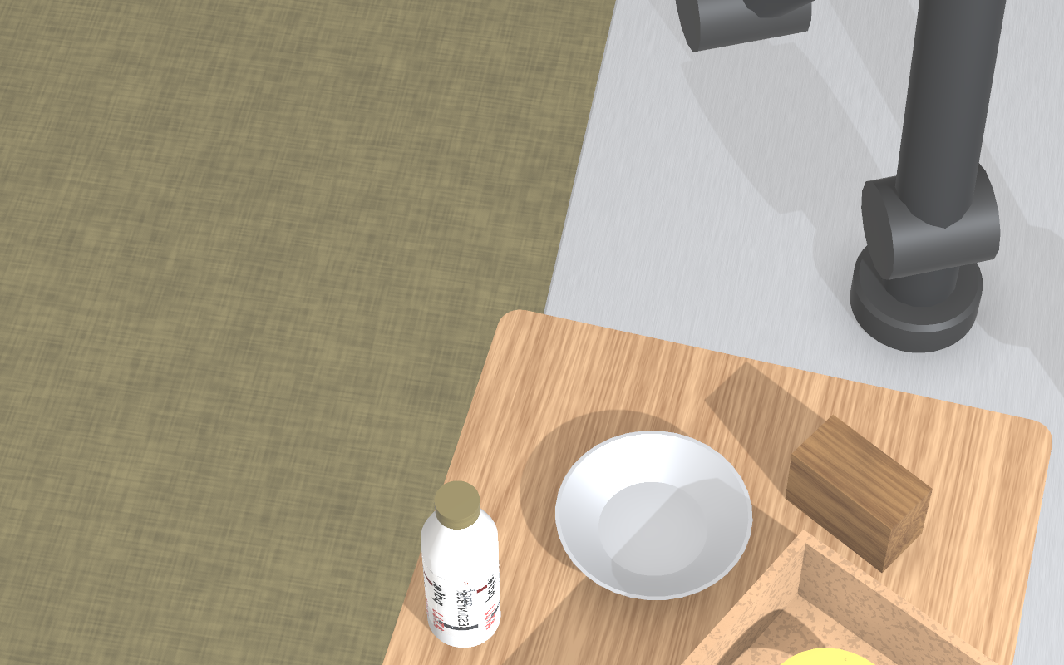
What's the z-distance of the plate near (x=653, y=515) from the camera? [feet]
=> 6.0 feet
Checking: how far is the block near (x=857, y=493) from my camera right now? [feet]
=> 5.8 feet
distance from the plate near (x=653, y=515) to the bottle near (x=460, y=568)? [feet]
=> 0.7 feet
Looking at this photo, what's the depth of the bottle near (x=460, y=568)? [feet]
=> 5.5 feet
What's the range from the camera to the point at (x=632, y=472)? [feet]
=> 6.1 feet
